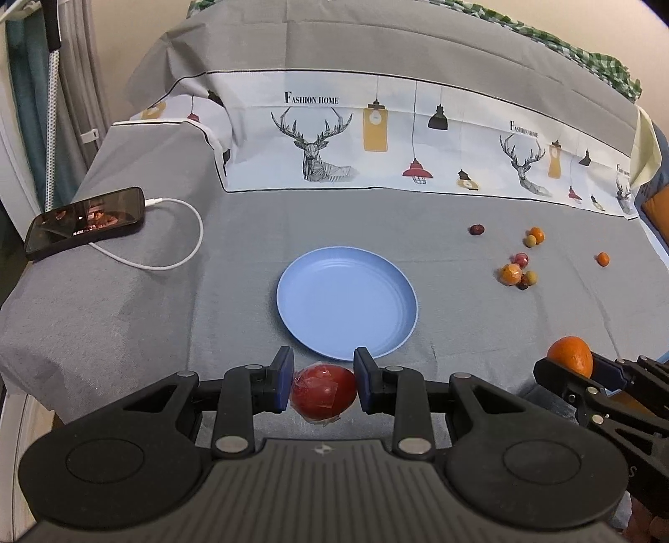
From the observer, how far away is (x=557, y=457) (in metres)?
0.045

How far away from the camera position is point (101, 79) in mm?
646

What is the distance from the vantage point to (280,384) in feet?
0.333

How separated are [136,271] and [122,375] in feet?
0.367

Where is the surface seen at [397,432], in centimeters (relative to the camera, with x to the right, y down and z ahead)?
(1.7, 3.6, 6.5)

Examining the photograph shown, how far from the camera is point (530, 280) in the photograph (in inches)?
19.66

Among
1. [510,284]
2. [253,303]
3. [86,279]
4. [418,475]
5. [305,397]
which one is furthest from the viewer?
[510,284]

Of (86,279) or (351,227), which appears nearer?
(86,279)

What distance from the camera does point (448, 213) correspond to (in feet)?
2.058

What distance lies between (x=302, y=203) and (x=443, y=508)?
0.598m

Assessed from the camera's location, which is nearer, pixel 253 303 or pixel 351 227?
pixel 253 303

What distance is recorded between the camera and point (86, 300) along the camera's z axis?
9.23 inches

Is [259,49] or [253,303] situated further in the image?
[259,49]

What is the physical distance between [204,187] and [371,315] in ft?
1.112

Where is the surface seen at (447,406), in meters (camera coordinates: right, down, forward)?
(0.039, 0.041, 0.088)

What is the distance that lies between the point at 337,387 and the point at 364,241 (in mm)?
437

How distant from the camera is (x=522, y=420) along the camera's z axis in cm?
6.1

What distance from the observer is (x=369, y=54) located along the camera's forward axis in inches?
22.96

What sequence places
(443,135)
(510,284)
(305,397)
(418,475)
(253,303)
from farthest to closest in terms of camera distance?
(443,135) → (510,284) → (253,303) → (305,397) → (418,475)

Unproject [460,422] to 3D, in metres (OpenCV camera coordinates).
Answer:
(0.037, 0.040, 0.074)

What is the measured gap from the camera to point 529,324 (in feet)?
1.464

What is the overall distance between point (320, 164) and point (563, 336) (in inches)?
24.41

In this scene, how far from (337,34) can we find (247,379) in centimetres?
75.0
